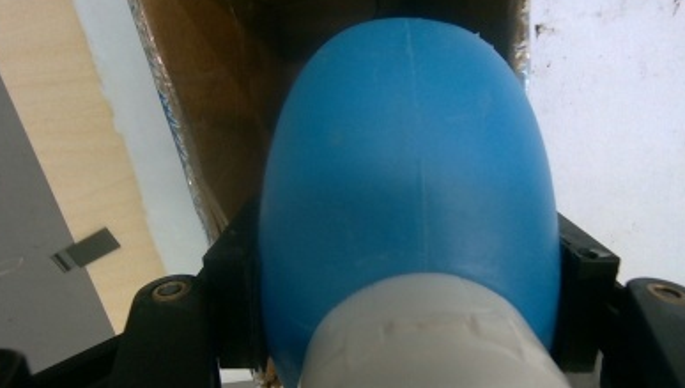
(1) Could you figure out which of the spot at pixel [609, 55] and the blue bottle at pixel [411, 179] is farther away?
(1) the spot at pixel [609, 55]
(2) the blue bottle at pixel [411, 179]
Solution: 1
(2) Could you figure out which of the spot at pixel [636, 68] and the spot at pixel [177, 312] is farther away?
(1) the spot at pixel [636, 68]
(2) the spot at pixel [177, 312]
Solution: 1
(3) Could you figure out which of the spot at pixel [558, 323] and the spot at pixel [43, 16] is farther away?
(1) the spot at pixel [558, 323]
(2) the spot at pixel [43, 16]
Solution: 2
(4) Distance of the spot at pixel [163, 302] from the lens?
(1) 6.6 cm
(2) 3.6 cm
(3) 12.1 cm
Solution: 1
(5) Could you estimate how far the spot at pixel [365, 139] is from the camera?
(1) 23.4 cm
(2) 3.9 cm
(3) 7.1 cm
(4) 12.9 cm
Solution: 3
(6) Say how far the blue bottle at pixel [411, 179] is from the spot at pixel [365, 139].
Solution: 1.1 cm.
